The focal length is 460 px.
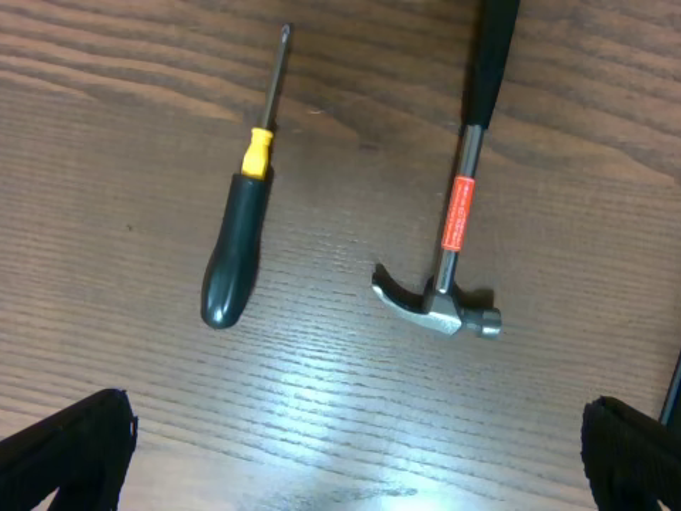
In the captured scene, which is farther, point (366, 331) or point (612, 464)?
point (366, 331)

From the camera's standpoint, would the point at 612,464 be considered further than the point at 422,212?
No

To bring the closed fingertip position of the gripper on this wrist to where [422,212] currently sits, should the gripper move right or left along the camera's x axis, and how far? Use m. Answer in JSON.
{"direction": "right", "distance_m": 0.039}

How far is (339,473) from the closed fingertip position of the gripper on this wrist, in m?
0.180

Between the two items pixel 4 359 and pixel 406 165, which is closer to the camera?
pixel 406 165

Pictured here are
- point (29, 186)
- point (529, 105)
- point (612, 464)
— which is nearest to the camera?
point (612, 464)

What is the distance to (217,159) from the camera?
237 mm

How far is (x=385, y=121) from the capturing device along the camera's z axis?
0.751 ft

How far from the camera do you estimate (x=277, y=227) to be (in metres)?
0.239

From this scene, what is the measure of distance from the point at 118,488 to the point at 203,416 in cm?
16.9

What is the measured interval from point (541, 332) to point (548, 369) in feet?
0.068

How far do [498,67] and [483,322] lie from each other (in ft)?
0.402

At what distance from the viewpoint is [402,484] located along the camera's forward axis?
0.825 feet

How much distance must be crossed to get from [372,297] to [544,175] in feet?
0.349

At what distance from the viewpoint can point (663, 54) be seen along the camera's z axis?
215 millimetres

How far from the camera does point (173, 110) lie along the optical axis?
0.773 feet

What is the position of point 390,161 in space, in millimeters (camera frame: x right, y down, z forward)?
(26, -47, 231)

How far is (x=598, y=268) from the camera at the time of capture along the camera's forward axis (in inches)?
9.05

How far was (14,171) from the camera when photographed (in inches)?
9.66

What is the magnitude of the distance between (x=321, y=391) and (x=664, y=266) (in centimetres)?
19.0

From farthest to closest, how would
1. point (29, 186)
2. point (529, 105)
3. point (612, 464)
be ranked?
1. point (29, 186)
2. point (529, 105)
3. point (612, 464)

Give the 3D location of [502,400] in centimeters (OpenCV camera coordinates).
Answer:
(8.7, 7.8, 24.2)

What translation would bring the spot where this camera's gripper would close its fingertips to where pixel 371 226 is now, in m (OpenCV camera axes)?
(0.013, -0.049, 0.140)

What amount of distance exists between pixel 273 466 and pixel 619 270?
0.212 m

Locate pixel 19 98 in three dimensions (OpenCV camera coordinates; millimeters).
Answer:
(-164, -80, 241)

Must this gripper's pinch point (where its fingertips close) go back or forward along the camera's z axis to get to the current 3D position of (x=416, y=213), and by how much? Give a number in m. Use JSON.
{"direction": "forward", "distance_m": 0.138}

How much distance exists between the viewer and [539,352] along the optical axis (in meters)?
0.237
